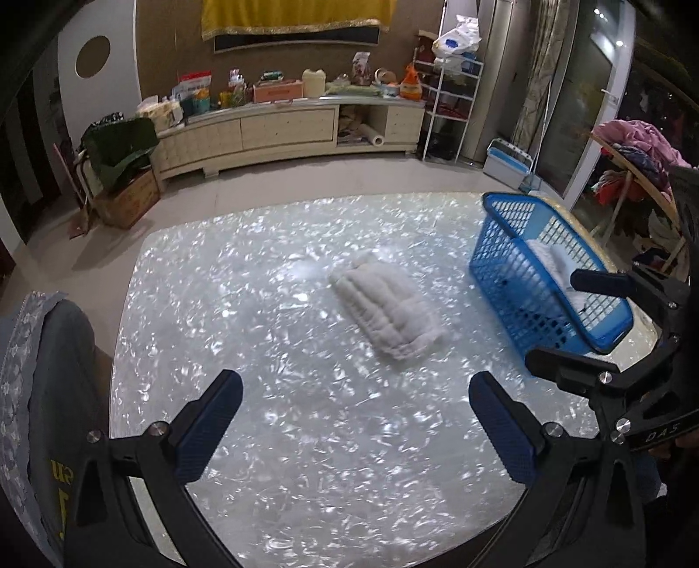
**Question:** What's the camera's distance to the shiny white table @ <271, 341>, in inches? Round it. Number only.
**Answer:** 12

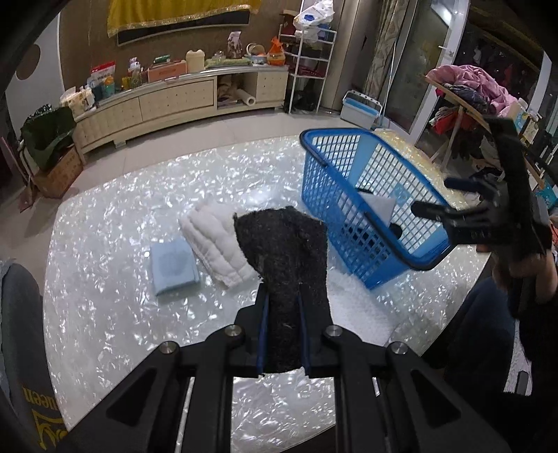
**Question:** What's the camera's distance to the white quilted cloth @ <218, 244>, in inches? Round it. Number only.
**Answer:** 12

